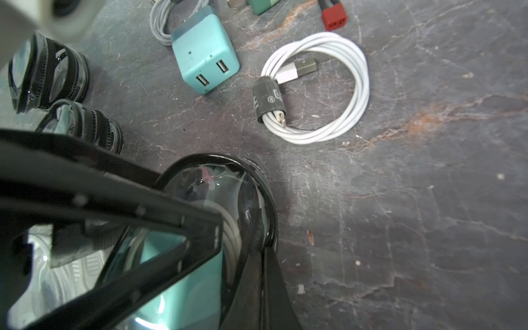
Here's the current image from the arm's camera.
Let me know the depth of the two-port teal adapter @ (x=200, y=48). 13 centimeters
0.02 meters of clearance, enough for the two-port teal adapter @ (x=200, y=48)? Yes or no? no
